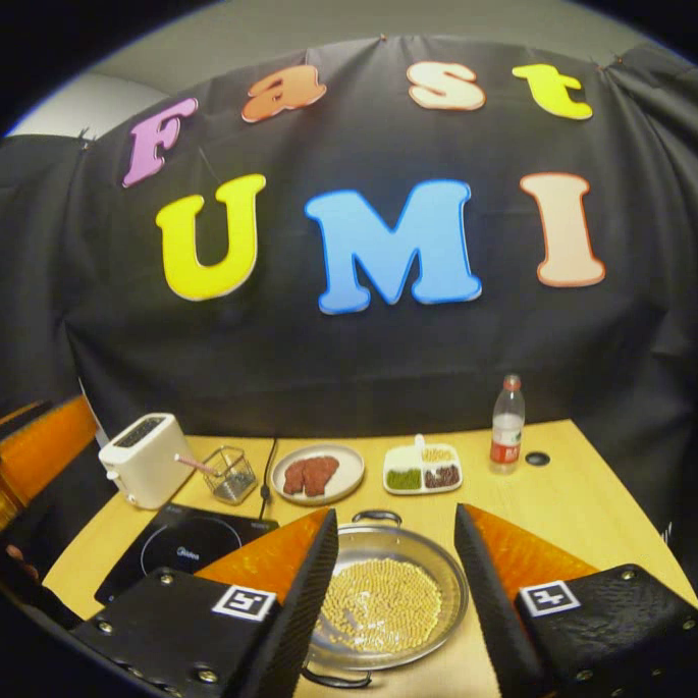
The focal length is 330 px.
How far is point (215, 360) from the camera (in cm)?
72.7
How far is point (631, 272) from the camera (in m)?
0.57
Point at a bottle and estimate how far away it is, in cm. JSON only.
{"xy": [507, 426], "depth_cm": 57.0}
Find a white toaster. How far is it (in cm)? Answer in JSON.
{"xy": [143, 461], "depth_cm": 49.4}
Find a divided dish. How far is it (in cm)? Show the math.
Position in the image: (422, 471)
Endpoints: (384, 466), (460, 463)
Apparent span = √((460 - 384)² + (466 - 463)²) = 76 px
True span ≈ 15.8 cm
Distance = focal length · true span / apparent span = 330 · 15.8 / 76 = 68.6 cm
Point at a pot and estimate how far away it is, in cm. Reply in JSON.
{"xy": [389, 604], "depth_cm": 33.1}
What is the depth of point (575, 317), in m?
0.63
